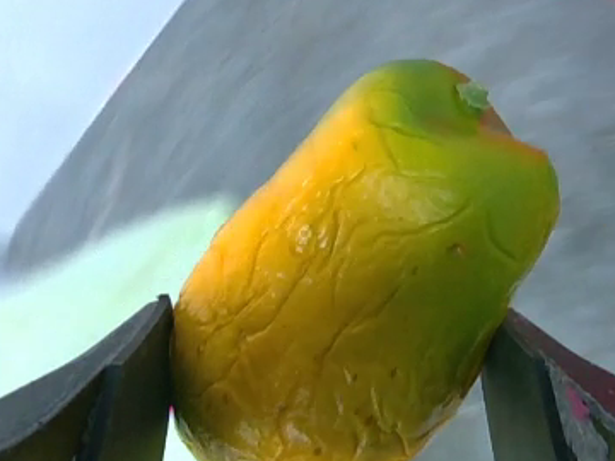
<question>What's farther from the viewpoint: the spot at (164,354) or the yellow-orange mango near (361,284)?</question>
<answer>the spot at (164,354)</answer>
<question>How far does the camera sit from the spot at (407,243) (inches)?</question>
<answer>4.2in</answer>
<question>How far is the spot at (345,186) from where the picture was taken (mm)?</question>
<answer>109mm</answer>
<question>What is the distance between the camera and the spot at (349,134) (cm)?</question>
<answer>11.1cm</answer>
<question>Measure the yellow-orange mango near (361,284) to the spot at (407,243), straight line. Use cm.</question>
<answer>1.0cm</answer>
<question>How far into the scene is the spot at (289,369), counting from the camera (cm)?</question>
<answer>11.5cm</answer>
